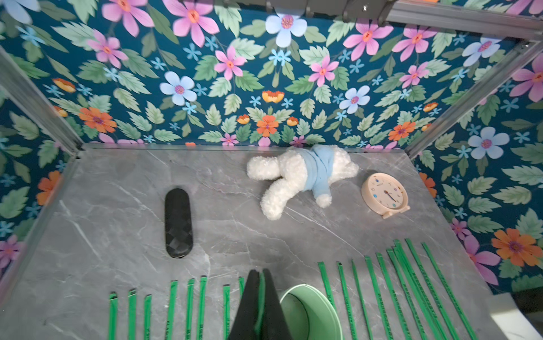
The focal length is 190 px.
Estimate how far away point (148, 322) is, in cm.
37.4
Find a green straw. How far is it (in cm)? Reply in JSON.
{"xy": [434, 263], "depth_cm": 51.2}
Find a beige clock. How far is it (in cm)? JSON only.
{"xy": [383, 191], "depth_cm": 58.3}
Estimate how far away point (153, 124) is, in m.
0.561
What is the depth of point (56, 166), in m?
0.522
